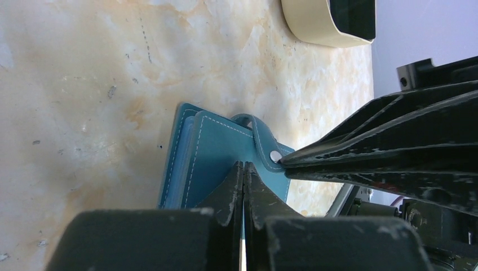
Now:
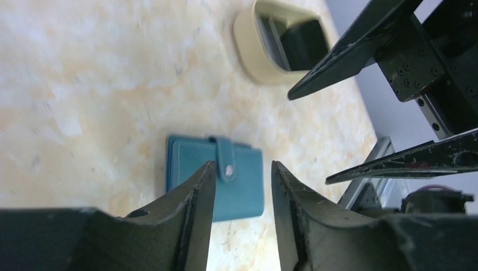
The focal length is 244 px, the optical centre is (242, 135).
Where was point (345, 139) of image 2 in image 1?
hidden
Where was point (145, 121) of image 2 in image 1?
[143, 63]
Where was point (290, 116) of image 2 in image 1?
[315, 88]
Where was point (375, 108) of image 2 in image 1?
[378, 93]
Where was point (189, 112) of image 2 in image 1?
[209, 61]
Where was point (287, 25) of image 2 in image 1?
out of view
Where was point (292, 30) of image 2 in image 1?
out of view
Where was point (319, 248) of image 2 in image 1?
on the gripper
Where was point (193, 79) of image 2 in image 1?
[219, 10]
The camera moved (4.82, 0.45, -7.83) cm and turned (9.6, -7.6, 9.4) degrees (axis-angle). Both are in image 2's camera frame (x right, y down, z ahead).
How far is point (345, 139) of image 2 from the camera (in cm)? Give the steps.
Match in image 1: hidden, so can't triangulate
Estimated depth ≈ 46.9 cm
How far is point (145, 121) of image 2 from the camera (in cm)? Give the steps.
Match in image 1: (143, 63)
Lens distortion: small
Corrected for the turn = (143, 63) rotated by (-9.6, 7.6, -9.4) degrees = (175, 121)
Disparity in x = 175 − 145 = 30 px
Pixels from centre = 175 − 242 = -67 px
Depth = (focal length × move right − pixels from centre × move ahead) ÷ disparity = (244 × 4.82 − (-67) × (-7.83)) ÷ 30 = (1176.08 − 524.61) ÷ 30 = 651.47 ÷ 30 = 21.7 cm
